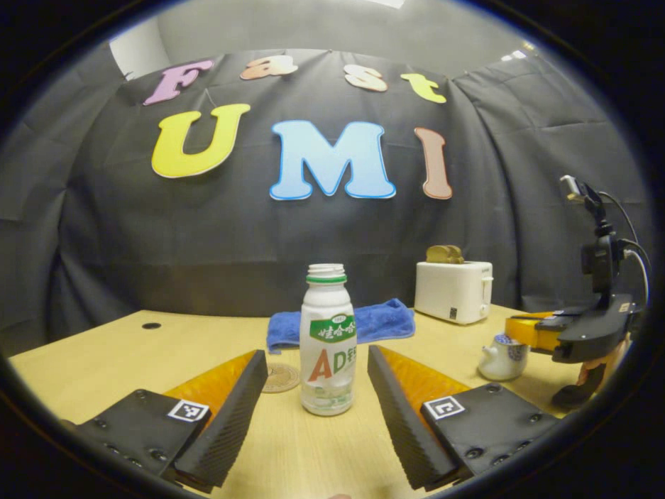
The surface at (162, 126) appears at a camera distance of fifty-one centimetres.
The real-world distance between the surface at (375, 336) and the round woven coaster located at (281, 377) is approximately twenty-five centimetres.
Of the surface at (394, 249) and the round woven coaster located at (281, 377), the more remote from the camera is the surface at (394, 249).
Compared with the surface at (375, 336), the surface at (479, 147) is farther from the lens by thirty centimetres.
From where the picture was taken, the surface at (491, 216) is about seventy-eight centimetres away.
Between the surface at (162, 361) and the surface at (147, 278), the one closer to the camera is the surface at (162, 361).
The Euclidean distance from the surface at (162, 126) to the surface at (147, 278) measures sixty centimetres.
